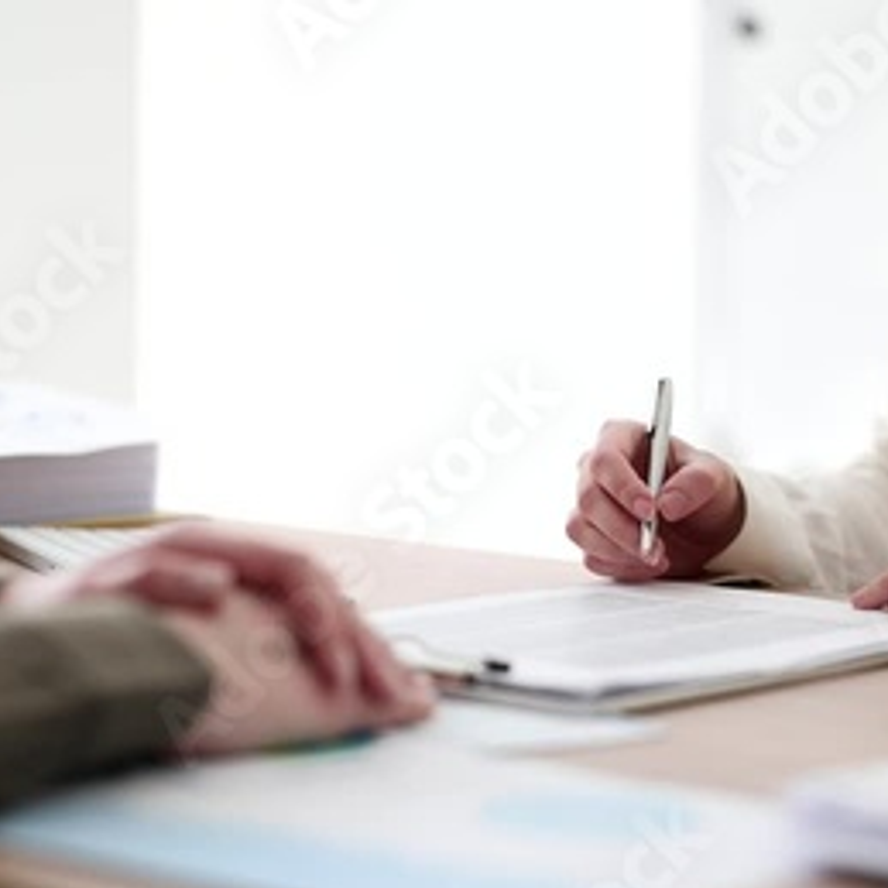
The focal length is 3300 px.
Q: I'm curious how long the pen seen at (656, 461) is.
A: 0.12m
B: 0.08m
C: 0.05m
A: A: 0.12m
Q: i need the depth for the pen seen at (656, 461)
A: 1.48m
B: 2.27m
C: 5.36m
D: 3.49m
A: B: 2.27m
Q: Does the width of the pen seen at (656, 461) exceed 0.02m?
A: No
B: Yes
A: A: No
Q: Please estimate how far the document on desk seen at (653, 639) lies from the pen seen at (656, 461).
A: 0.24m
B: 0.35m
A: B: 0.35m
